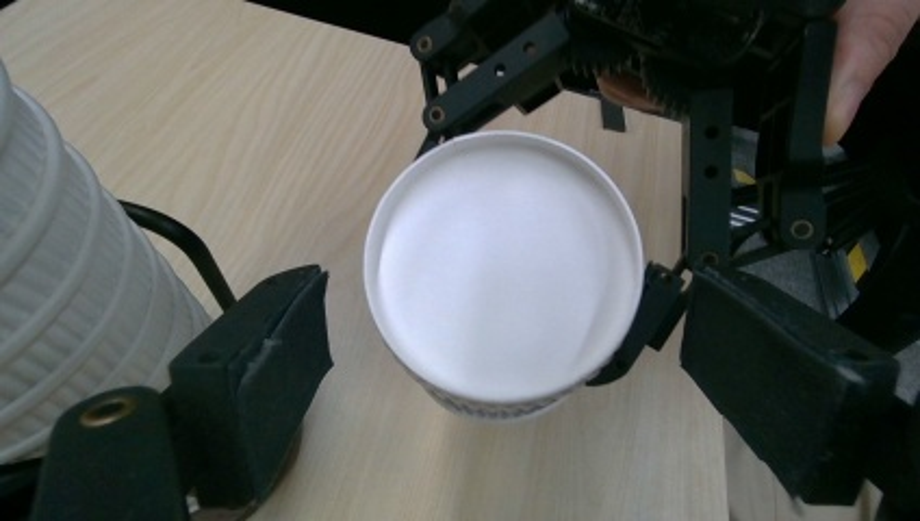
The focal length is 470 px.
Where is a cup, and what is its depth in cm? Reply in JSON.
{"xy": [506, 265], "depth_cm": 9.8}
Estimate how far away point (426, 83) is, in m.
0.15
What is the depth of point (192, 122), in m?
0.35
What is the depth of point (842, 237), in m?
1.20
